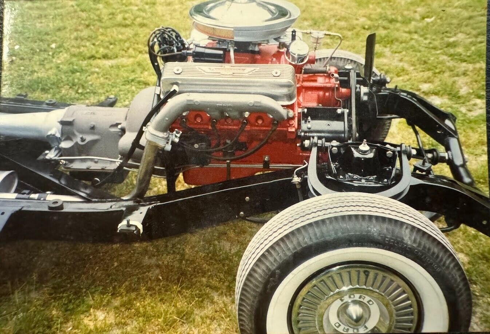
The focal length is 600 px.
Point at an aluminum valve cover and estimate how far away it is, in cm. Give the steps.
Location: (232, 80)
Edge pixels: (161, 75), (295, 83)
Span in pixels = sqrt((295 - 161)^2 + (83 - 75)^2) = 134 px
Actual span ≈ 44.5 cm
Distance = focal length * actual span / span in pixels = 600 * 44.5 / 134 = 199.3 cm
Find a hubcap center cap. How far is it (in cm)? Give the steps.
Location: (352, 314)
Edge pixels: (323, 317), (379, 311)
Span in pixels = sqrt((379 - 323)^2 + (317 - 311)^2) = 56 px
Actual span ≈ 17.2 cm
Distance = focal length * actual span / span in pixels = 600 * 17.2 / 56 = 184.3 cm
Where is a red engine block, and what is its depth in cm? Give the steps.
Location: (262, 123)
Edge pixels: (187, 183), (335, 68)
Span in pixels = sqrt((335 - 187)^2 + (183 - 68)^2) = 187 px
Actual span ≈ 71.2 cm
Distance = focal length * actual span / span in pixels = 600 * 71.2 / 187 = 228.4 cm
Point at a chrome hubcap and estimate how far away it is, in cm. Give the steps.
Location: (355, 302)
Edge pixels: (293, 305), (416, 300)
Span in pixels = sqrt((416 - 293)^2 + (305 - 300)^2) = 123 px
Actual span ≈ 37.6 cm
Distance = focal length * actual span / span in pixels = 600 * 37.6 / 123 = 183.4 cm
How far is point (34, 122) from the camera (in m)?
2.505
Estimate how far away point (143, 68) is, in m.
2.908
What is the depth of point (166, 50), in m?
2.287
